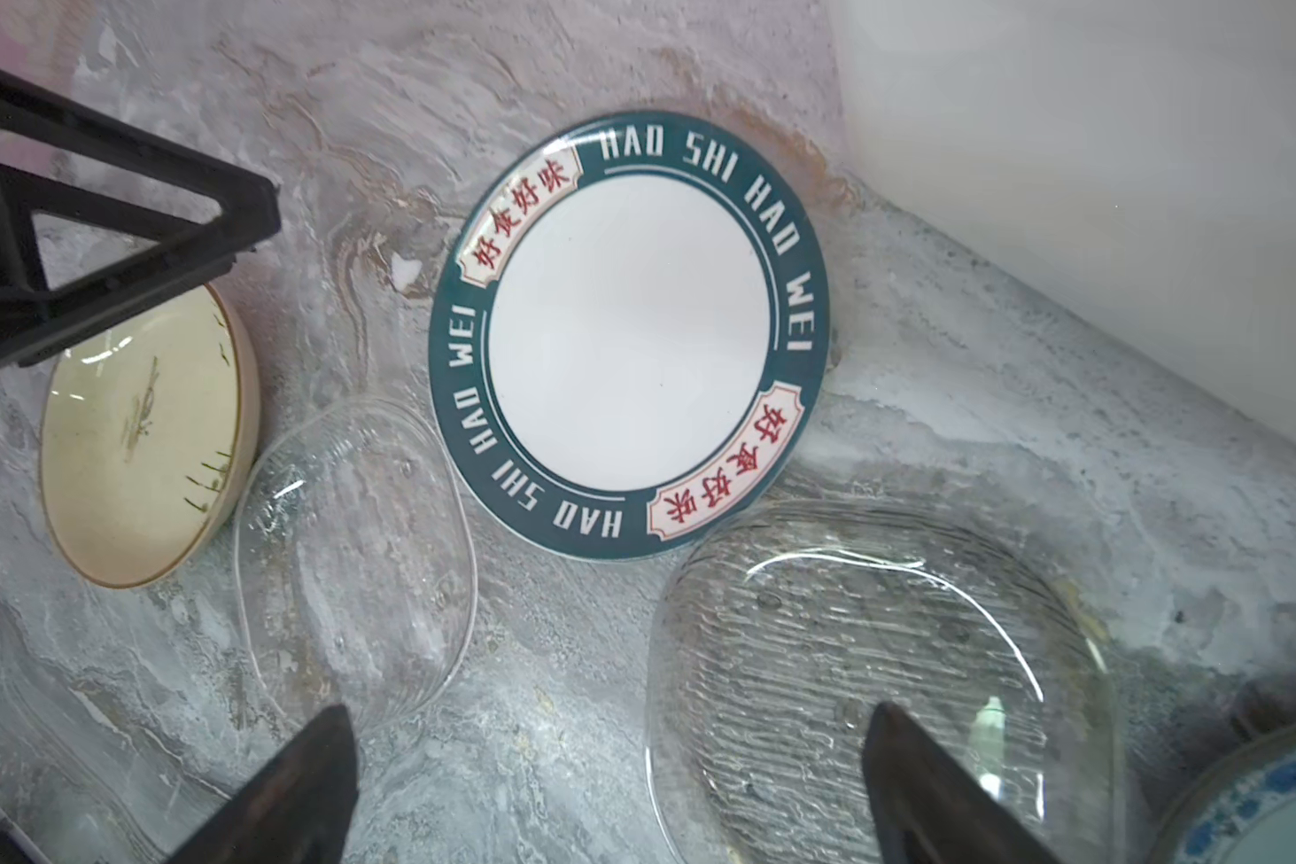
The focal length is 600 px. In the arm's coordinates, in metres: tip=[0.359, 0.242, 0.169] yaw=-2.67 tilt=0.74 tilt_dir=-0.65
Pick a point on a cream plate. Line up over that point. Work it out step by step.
Cream plate: pixel (145, 441)
Going straight down, the gripper lands at: (749, 611)
Error right in the image ≈ -0.370 m
Error up in the image ≈ 0.076 m
Image right, in the arm's axes = (cos(yaw), sin(yaw)) = (cos(-2.67), sin(-2.67)) = (-0.891, -0.454)
Image up, in the arm's axes = (-sin(yaw), cos(yaw)) = (0.454, -0.891)
Move = error right · image right + error up · image up = -0.370 · (-0.891, -0.454) + 0.076 · (0.454, -0.891) = (0.364, 0.100) m
Goal = tip + move = (0.359, 0.242) + (0.364, 0.100) = (0.723, 0.342) m
Distance to move = √(0.364² + 0.100²) = 0.377 m
Lined up already (within 0.02 m)? 0.377 ≥ 0.02, so no
